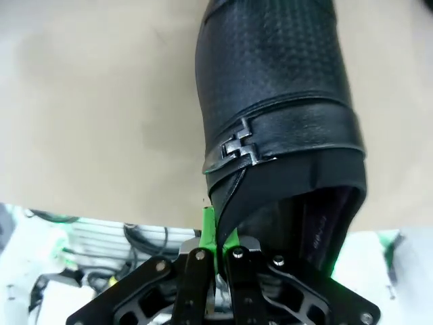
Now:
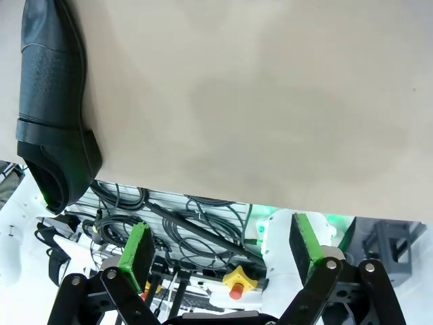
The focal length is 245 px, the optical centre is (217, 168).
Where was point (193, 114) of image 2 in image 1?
[388, 153]
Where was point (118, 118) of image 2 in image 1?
hidden
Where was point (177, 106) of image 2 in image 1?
[381, 145]
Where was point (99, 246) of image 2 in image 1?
hidden
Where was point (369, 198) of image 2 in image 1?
out of view
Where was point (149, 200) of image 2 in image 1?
hidden
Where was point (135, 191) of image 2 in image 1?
[186, 237]
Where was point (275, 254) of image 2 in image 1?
[354, 276]
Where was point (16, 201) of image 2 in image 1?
[15, 255]
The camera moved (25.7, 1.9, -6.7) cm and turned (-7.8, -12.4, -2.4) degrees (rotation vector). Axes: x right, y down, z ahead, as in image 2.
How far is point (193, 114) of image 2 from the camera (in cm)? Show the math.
Match in image 1: (388, 153)
Lens distortion: too large to triangulate
Depth ≈ 24.1 cm
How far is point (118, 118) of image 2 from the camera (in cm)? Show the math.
Match in image 1: hidden, so can't triangulate
Depth ≈ 26.6 cm
